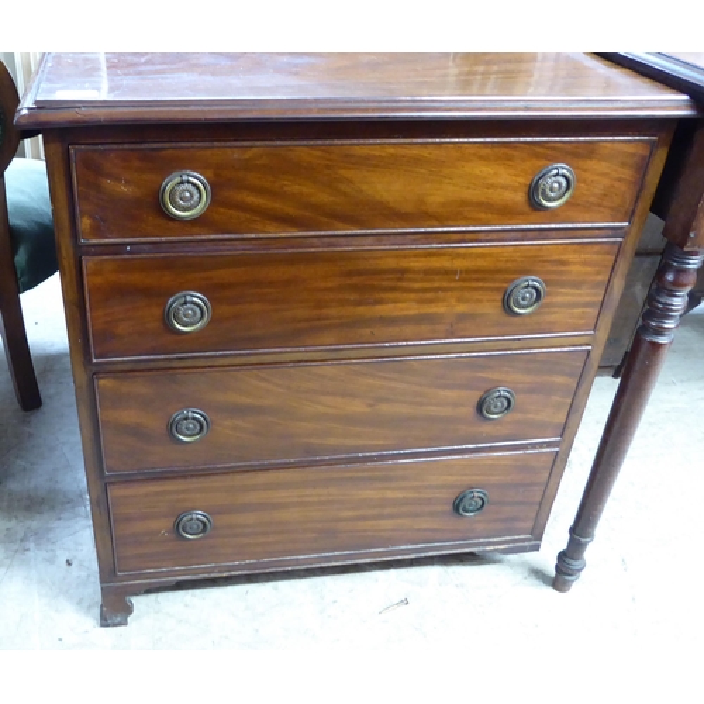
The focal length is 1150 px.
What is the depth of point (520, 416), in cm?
157.7
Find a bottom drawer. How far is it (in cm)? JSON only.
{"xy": [324, 510], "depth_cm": 160.6}
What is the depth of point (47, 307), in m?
2.339
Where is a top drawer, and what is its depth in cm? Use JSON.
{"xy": [351, 185], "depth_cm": 132.1}
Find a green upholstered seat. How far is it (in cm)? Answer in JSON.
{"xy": [30, 221], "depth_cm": 173.8}
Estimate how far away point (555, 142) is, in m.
1.339
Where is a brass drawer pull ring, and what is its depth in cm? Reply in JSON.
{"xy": [185, 195], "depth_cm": 128.4}
